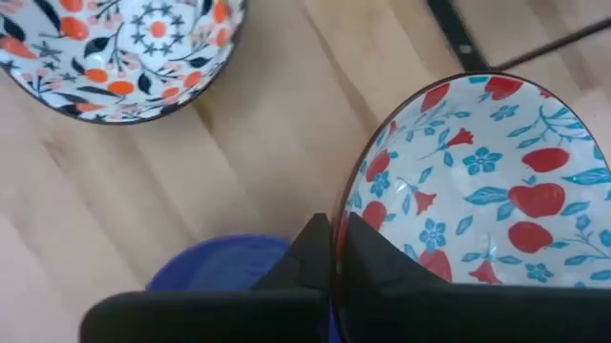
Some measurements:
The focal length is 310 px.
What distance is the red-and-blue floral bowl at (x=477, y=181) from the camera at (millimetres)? It's about 140 mm away.
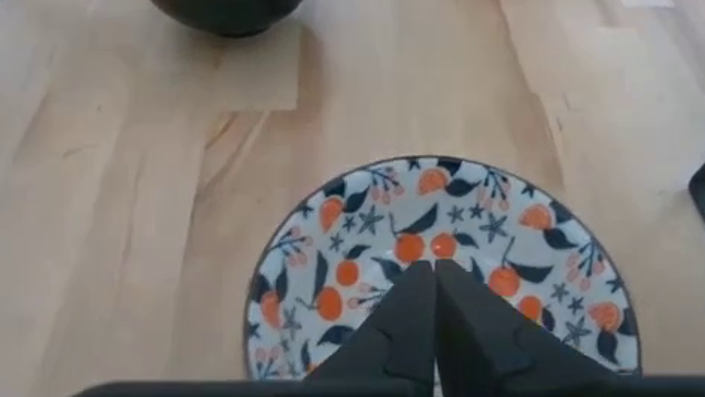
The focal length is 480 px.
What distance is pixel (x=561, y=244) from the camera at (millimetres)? It's about 167 mm away.
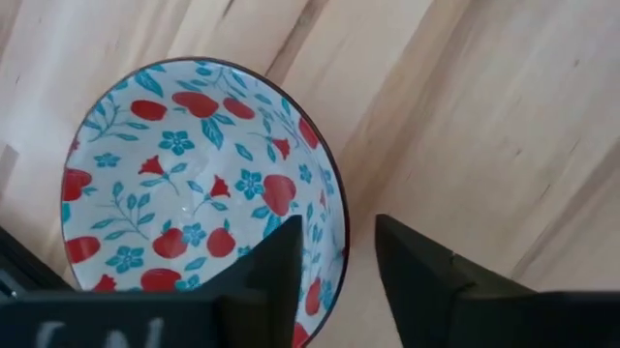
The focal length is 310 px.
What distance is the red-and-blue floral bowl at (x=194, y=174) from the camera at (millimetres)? It's about 149 mm away.
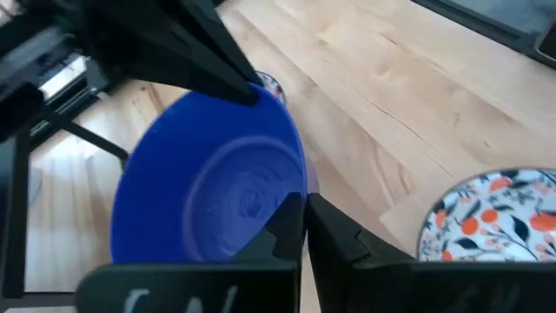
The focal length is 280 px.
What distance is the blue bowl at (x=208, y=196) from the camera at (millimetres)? It's about 170 mm away.
